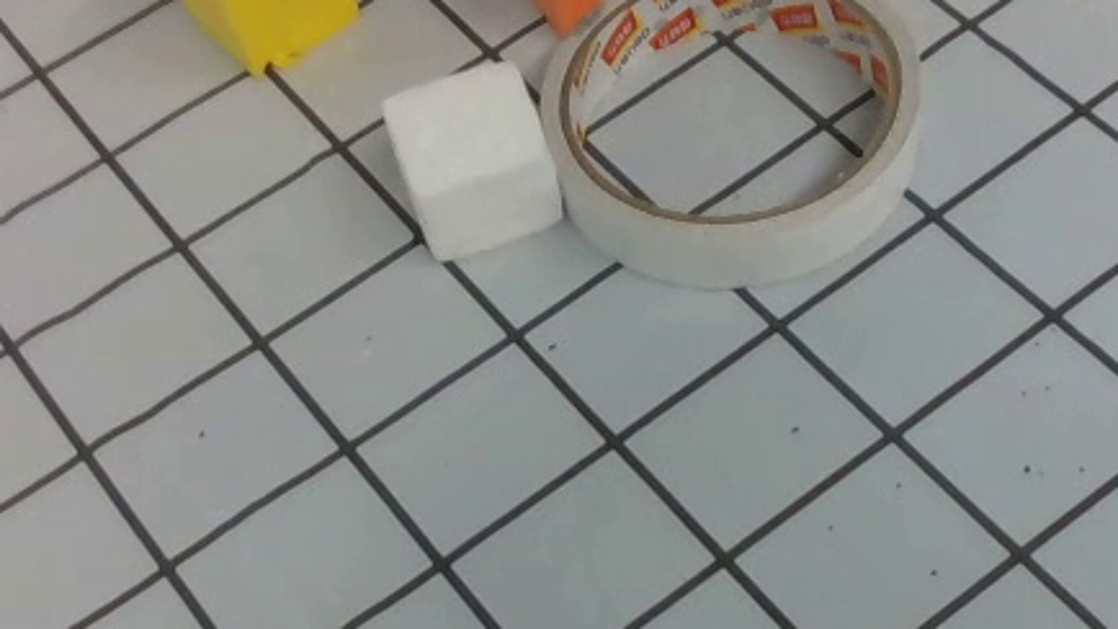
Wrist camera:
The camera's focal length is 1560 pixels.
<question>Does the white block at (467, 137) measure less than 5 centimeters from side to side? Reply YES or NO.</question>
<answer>YES</answer>
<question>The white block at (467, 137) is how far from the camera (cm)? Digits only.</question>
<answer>36.8</answer>
